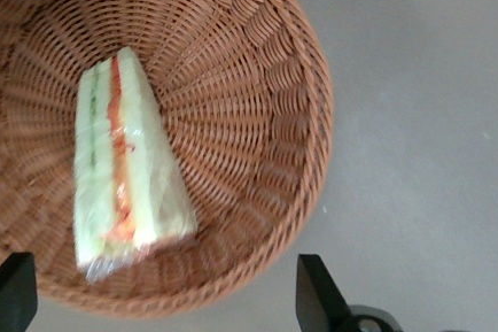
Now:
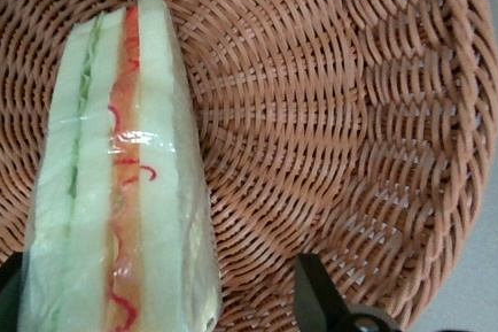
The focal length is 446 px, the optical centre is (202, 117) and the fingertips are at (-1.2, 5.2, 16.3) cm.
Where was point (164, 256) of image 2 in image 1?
[140, 187]
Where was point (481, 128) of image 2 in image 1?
[323, 98]
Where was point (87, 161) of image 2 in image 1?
[98, 146]
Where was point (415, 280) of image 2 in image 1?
[301, 192]
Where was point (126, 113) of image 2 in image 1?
[116, 118]
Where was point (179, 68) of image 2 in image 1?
[144, 89]
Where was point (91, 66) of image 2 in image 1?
[95, 95]
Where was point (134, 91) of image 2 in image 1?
[119, 106]
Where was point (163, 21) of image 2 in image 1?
[132, 64]
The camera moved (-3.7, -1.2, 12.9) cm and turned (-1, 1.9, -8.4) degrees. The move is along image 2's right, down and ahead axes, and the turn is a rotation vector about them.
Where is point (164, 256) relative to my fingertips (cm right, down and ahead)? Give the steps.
Same point in image 1: (140, 187)
Lens distortion: small
Corrected for the turn = (140, 187) rotated by (1, -1.9, 8.4) degrees = (116, 169)
Disparity in y = 169 - 256 = -87 px
Pixels from centre = 169 - 117 = 52 px
Depth = (focal length * move down - pixels from centre * move ahead) / disparity = (446 * (-1.2) - 52 * 12.9) / (-87) = (-535.2 - 670.8) / (-87) = -1206 / (-87) = 13.9 cm
Right of the camera = (x - centre x) * depth / focal length = (164 - 202) * 13.9 / 446 = -1.2 cm
Down from the camera = (y - centre y) * depth / focal length = (256 - 117) * 13.9 / 446 = 4.3 cm
From the fingertips = (right, down, depth) - fingertips = (-1.2, 4.3, 13.9) - (-1.2, 5.2, 16.3) = (0.0, -0.9, -2.4) cm
Between the fingers? maybe
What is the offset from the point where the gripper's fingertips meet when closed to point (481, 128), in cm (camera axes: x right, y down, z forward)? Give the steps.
Same point in image 1: (323, 98)
Lens distortion: small
Corrected for the turn = (323, 98) rotated by (1, -1.9, 8.4) degrees = (309, 107)
Disparity in x = 309 - 481 = -172 px
Pixels from centre = 309 - 202 = 107 px
Depth = (focal length * move right - pixels from centre * move ahead) / disparity = (446 * (-3.7) - 107 * 12.9) / (-172) = (-1650.2 - 1380.3) / (-172) = -3030.5 / (-172) = 17.6 cm
Right of the camera = (x - centre x) * depth / focal length = (481 - 202) * 17.6 / 446 = 11.0 cm
Down from the camera = (y - centre y) * depth / focal length = (128 - 117) * 17.6 / 446 = 0.4 cm
From the fingertips = (right, down, depth) - fingertips = (11.0, 0.4, 17.6) - (-1.2, 5.2, 16.3) = (12.2, -4.8, 1.3) cm
Between the fingers? no
